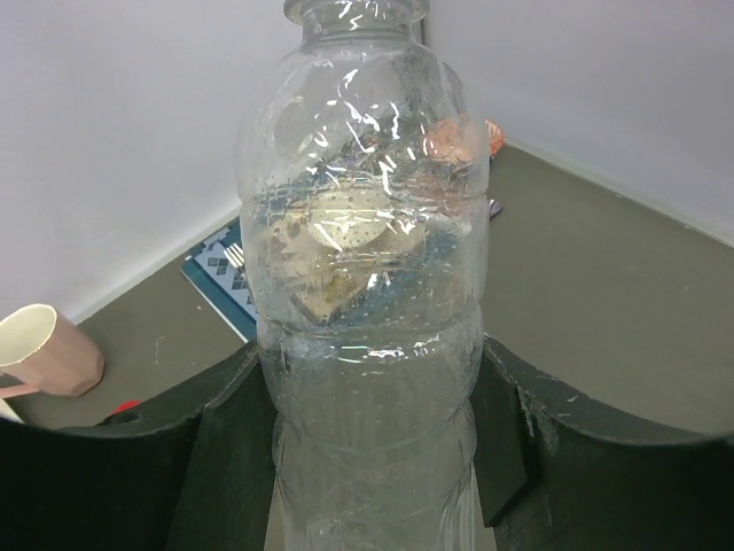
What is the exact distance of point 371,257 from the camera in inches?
3.76

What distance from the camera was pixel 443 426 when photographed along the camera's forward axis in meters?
0.107

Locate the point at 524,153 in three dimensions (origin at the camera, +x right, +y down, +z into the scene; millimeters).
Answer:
(250, -202, 734)

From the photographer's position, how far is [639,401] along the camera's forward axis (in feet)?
1.544

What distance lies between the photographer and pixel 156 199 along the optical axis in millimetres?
678

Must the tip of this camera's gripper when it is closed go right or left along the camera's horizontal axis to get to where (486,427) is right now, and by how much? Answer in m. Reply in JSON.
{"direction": "right", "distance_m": 0.027}

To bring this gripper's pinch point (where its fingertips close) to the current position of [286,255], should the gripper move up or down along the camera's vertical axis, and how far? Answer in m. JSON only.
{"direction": "up", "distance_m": 0.024}

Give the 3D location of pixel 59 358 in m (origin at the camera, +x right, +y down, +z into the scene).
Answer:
(-0.367, 0.096, 0.518)

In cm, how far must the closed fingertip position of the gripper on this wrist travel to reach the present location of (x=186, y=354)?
51.5

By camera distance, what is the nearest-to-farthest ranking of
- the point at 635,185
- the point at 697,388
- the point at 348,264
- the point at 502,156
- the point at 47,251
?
1. the point at 348,264
2. the point at 697,388
3. the point at 47,251
4. the point at 635,185
5. the point at 502,156

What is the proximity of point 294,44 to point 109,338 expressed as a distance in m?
0.520

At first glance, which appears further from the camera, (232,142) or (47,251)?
(232,142)

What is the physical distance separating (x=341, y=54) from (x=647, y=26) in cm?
62.2

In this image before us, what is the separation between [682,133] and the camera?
58.3 centimetres

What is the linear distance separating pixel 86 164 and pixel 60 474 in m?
0.666

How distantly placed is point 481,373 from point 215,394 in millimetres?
64

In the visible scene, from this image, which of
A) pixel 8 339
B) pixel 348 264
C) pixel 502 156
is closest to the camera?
pixel 348 264

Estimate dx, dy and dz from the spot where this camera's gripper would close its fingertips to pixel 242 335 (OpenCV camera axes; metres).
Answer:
(-0.174, 0.060, 0.446)

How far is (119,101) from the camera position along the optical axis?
0.577 metres

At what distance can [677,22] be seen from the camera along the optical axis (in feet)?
1.707

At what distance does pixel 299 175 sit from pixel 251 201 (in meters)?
0.014

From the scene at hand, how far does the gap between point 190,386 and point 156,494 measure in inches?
1.37

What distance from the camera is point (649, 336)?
20.16 inches

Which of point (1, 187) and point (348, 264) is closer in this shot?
point (348, 264)

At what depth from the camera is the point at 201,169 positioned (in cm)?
70.1

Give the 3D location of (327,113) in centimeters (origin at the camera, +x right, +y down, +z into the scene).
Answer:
(-1.0, -3.5, 9.6)

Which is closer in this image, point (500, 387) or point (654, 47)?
point (500, 387)
